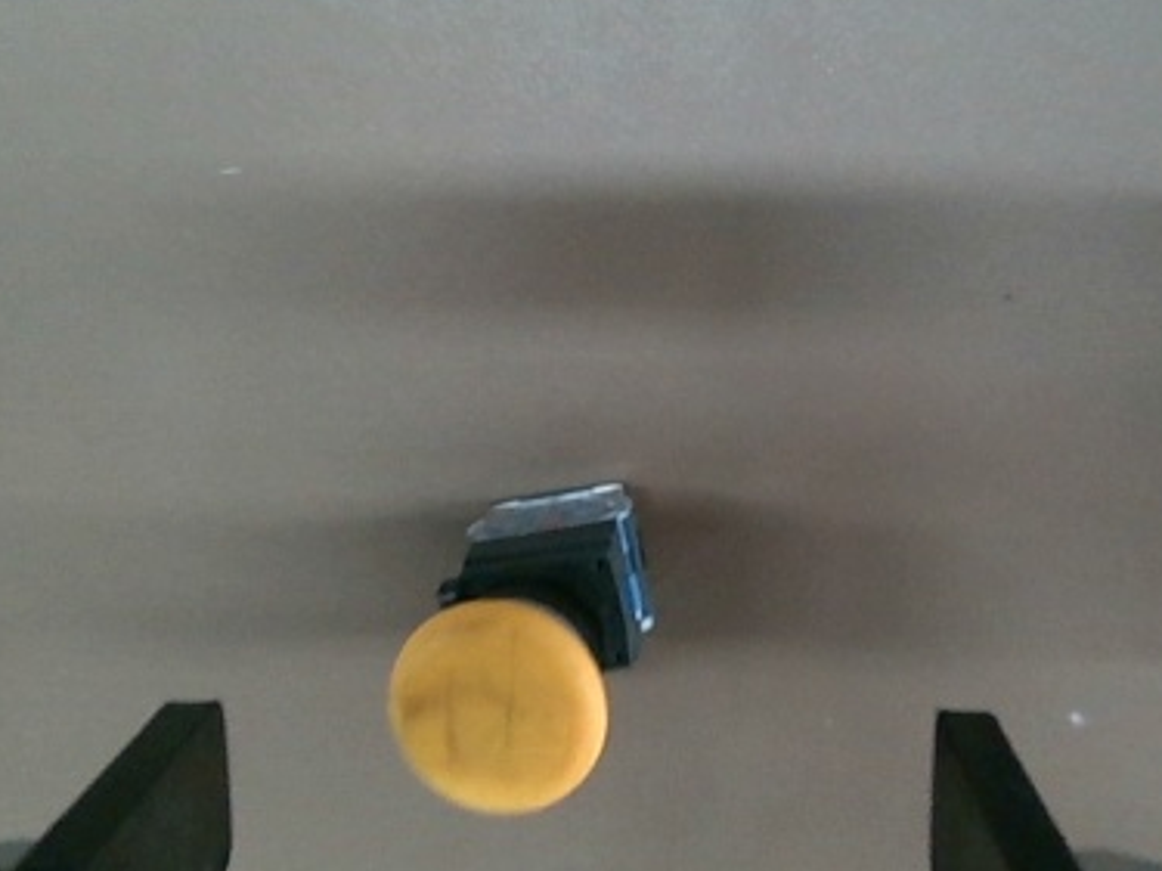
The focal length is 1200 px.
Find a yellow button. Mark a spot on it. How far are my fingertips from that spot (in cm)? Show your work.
Where the fingertips would meet: pixel (591, 742), depth ≈ 16.4 cm
Yellow button: pixel (494, 686), depth ≈ 20.7 cm
Forward = object depth − fingertip depth = 20.7 − 16.4 = 4.3 cm
Right of the fingertips ≈ -2.0 cm
Down from the fingertips ≈ 0.6 cm
Total distance = √(forward² + right² + down²) = √(4.3² + (-2.0)² + 0.6²) = 4.8 cm
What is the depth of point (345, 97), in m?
0.27
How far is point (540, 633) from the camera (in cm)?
20.7
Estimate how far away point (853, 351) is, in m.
0.28
